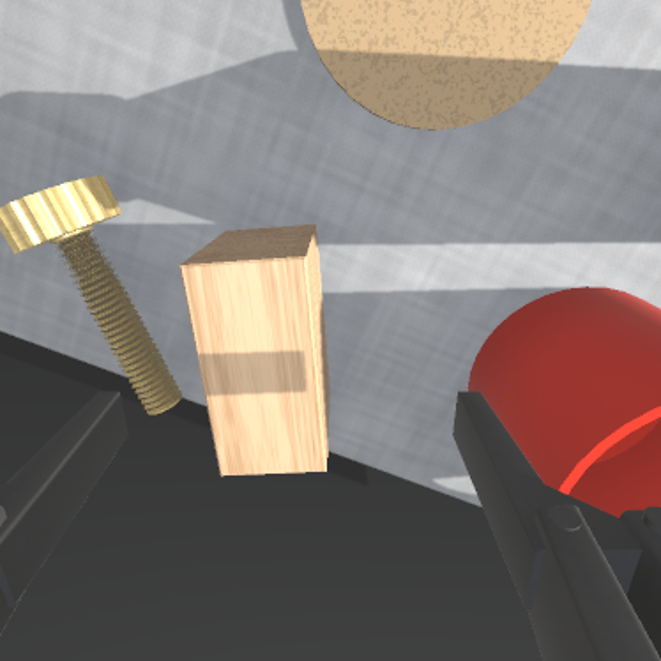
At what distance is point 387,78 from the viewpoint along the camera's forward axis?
0.156 m

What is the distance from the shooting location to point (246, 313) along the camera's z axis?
0.437 ft

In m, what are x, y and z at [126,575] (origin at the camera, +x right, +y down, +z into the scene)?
(-0.203, 0.241, 0.458)

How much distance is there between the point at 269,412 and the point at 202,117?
0.361 ft

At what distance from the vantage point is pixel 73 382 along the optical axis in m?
0.665

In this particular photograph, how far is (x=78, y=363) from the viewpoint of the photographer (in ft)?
2.320

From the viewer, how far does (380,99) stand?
0.520 ft

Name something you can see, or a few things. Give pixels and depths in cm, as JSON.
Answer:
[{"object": "block", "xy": [262, 349], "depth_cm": 13.8}, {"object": "bolt", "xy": [96, 278], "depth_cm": 16.5}]

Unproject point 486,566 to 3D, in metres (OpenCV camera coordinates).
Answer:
(0.227, 0.342, 0.682)

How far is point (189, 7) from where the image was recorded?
0.499 ft

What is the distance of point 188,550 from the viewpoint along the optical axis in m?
0.508

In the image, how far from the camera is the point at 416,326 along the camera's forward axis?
195mm
